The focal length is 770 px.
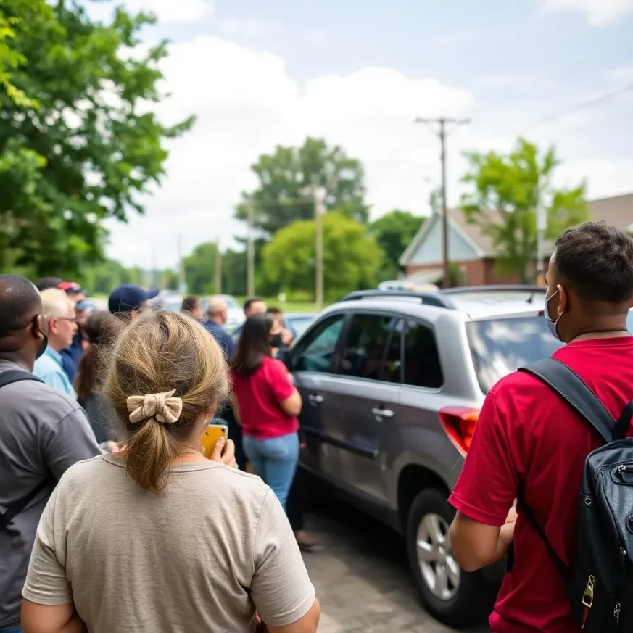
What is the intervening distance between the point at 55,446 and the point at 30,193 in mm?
13038

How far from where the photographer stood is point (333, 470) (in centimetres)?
584

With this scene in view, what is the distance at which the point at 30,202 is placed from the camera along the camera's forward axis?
1469 cm

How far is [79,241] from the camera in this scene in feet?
51.2

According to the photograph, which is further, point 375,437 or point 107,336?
point 375,437

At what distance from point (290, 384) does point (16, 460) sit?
10.1 ft

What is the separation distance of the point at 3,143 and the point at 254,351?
39.4 ft

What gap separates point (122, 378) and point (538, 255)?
1619 inches

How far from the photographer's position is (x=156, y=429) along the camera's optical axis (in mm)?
1577

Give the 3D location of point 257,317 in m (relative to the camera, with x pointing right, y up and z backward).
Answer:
(-0.41, -0.01, -5.32)

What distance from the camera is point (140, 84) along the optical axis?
53.3ft

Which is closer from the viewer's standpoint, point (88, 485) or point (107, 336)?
point (88, 485)

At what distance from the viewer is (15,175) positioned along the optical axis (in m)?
13.9

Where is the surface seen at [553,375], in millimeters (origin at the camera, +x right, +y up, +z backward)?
(559, -139, -1814)

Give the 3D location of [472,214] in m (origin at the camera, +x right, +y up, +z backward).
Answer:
(8.66, 5.63, -42.90)

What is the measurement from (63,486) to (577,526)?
3.79ft

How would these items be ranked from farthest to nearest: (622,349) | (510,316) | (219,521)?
(510,316), (622,349), (219,521)

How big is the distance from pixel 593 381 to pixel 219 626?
1025 mm

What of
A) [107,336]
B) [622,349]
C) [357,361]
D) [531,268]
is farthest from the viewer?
[531,268]

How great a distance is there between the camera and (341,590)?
507 cm

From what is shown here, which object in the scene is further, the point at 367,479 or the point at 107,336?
the point at 367,479

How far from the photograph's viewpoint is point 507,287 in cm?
530

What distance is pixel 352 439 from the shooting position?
5.48 meters
